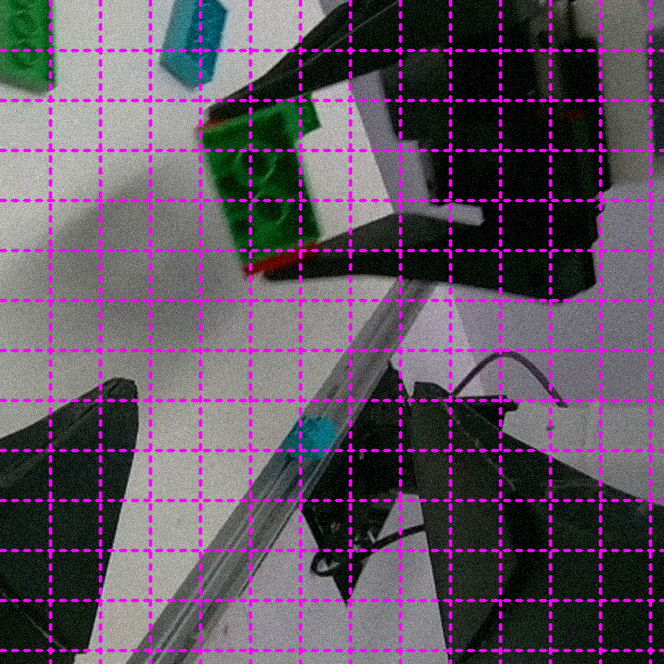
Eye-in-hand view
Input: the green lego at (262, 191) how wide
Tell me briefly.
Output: A grasp on the green lego at (262, 191) requires a jaw opening of about 30 millimeters.
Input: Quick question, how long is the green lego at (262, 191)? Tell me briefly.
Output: The longest measurement of the green lego at (262, 191) is around 47 millimeters.
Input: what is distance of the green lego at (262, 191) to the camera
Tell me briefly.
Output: The z-distance from the camera to the green lego at (262, 191) is 217 millimeters.
